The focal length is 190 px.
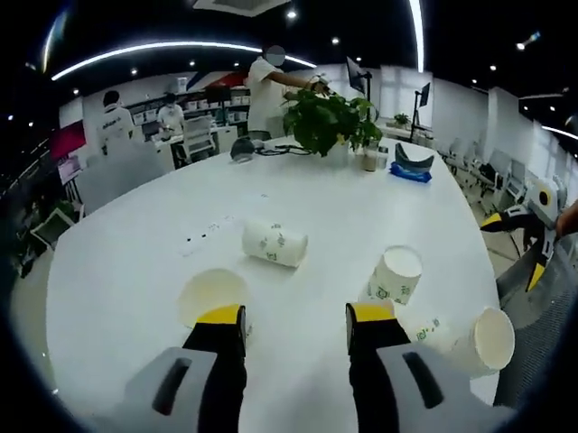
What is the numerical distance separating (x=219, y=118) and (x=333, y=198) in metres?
4.188

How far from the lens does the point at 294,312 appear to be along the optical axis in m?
0.227

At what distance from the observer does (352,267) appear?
29.2 cm

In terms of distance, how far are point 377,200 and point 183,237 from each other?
49.1 centimetres

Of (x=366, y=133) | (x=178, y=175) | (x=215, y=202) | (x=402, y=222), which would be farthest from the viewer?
(x=178, y=175)

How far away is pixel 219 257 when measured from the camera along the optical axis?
0.314 meters

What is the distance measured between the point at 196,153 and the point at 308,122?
2.556 meters

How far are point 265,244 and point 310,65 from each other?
6575mm

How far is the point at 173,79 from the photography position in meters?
3.397

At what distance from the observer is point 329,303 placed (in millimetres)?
237

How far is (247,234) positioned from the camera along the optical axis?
0.914 ft

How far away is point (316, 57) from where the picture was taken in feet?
13.825

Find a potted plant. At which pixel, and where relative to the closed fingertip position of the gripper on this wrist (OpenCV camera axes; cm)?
[327,119], offset (11.4, -36.8, 44.0)

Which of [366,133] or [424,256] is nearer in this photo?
[424,256]

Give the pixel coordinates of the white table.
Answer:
[126,262]

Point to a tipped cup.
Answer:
(471,341)

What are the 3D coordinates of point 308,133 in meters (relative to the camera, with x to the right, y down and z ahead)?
(0.056, -0.309, 0.662)

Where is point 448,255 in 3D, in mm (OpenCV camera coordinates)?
(318, 81, 290)

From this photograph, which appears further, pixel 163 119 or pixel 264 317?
pixel 163 119

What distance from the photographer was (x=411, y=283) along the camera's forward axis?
0.555 feet
